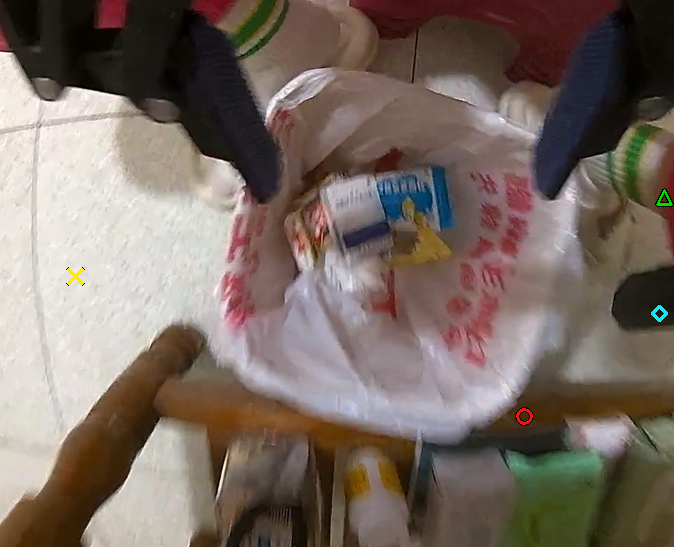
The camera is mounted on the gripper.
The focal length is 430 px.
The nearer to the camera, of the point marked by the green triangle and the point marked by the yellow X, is the point marked by the green triangle.
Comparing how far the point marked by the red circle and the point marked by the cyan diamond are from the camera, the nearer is the point marked by the cyan diamond.
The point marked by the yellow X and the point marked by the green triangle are 0.651 m apart.
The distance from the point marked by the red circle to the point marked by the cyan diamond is 0.306 m.
